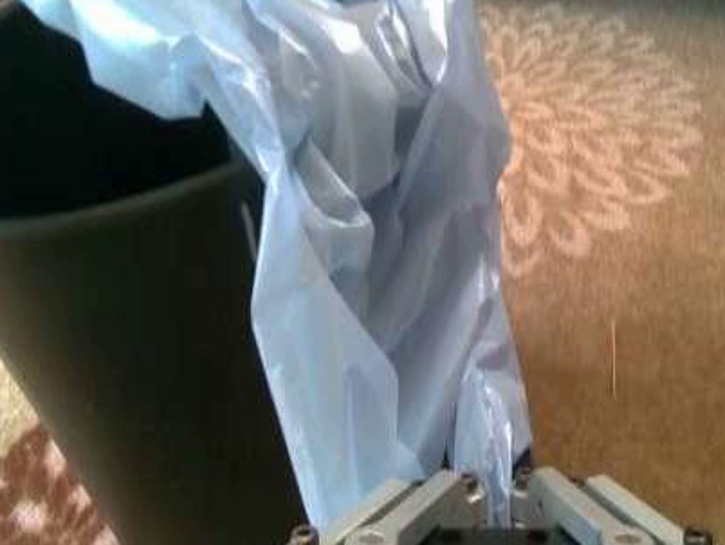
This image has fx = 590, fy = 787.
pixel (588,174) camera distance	56.3 centimetres
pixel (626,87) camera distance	64.1 centimetres
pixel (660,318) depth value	43.5 centimetres
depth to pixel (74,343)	19.1 centimetres
